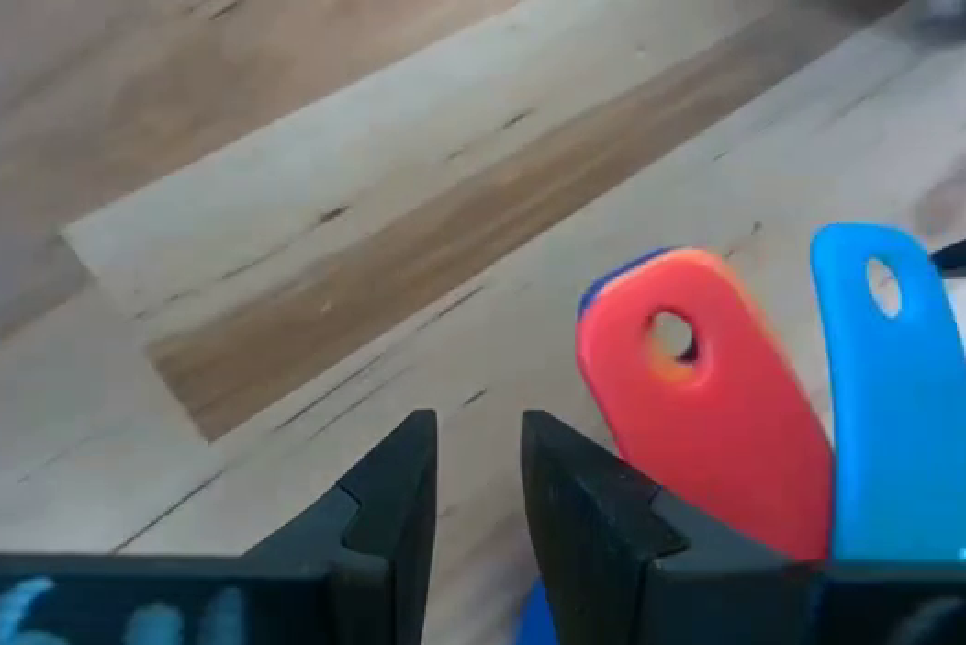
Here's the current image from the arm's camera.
Suppose a grasp at the current spot misses the teal handle at (891, 394). Seen from the camera, which side of the teal handle at (891, 394) did the empty grasp land on, left or right?
[a] left
[b] right
Answer:
[a]
Putting the teal handle at (891, 394) and the red handle at (713, 414) in a lunchbox without changing their sideways order in the image, on which side does the teal handle at (891, 394) end up: right or left?
[a] left
[b] right
Answer:
[b]
Where would the red handle at (713, 414) land, bottom or top, once the image is given a quarter-turn counterclockwise?
[a] bottom
[b] top
Answer:
[b]
